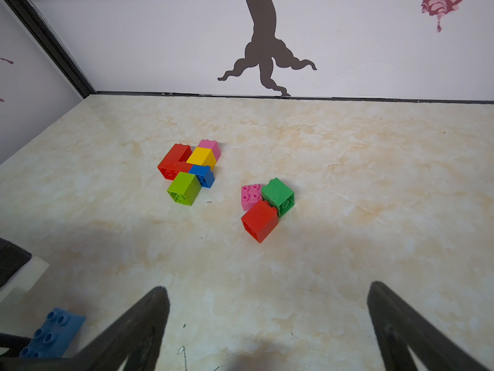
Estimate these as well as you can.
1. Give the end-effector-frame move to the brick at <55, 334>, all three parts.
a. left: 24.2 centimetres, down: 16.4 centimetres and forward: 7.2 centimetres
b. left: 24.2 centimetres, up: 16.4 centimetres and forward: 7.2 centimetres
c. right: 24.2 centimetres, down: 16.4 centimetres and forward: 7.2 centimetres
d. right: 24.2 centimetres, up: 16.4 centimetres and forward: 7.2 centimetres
a.
